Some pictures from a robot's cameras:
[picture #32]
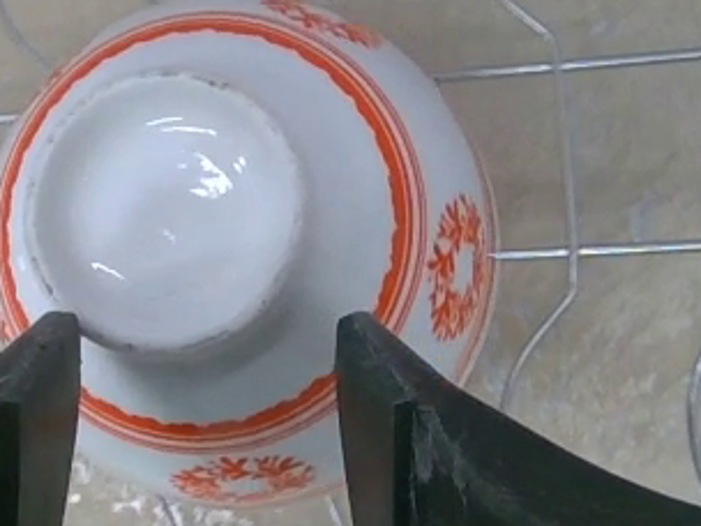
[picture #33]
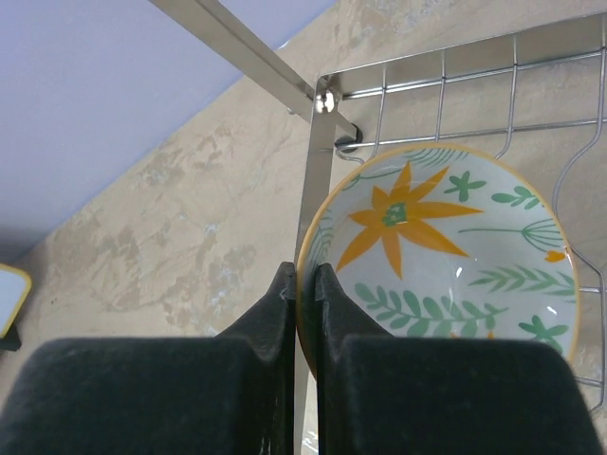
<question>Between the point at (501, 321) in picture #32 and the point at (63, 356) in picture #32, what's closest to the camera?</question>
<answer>The point at (63, 356) in picture #32</answer>
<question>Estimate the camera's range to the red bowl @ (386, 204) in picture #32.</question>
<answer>About 15.8 centimetres</answer>
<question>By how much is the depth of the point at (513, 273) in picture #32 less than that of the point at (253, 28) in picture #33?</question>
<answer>9.6 centimetres</answer>
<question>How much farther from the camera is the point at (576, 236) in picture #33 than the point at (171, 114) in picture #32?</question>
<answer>6.6 centimetres</answer>
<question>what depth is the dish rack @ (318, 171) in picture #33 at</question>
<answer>About 23.5 centimetres</answer>
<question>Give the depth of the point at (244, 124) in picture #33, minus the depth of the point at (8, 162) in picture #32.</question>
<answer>20.4 centimetres</answer>
